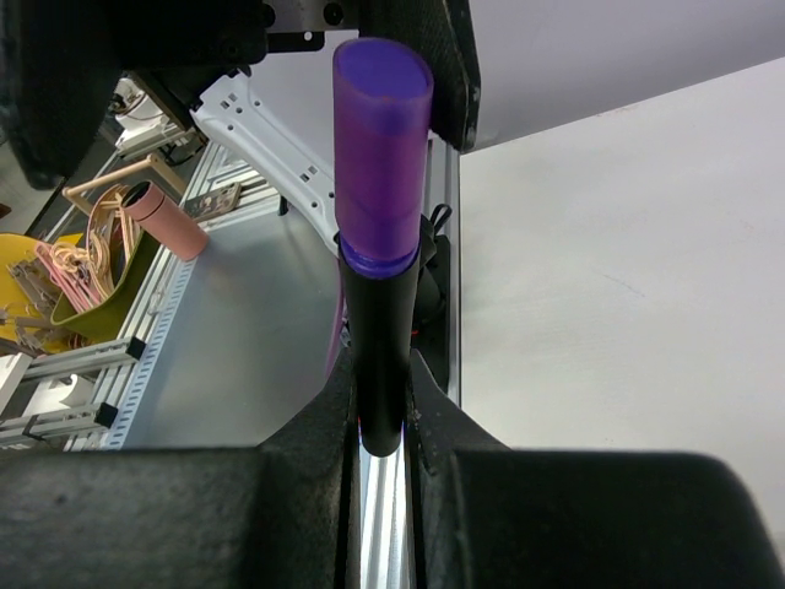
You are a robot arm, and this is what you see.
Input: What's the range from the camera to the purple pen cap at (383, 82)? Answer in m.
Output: 0.069
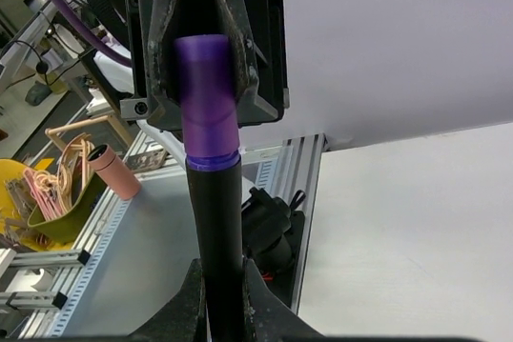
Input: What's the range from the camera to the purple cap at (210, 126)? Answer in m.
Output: 0.097
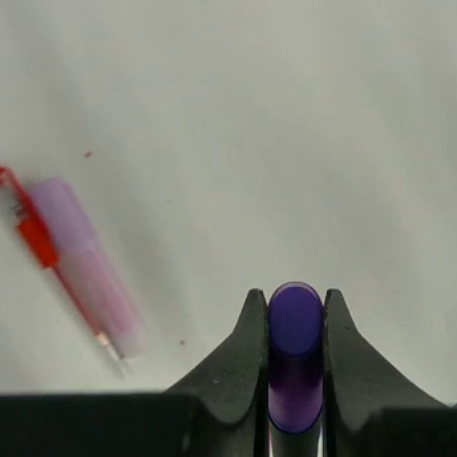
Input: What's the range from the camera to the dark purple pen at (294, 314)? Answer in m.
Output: 0.132
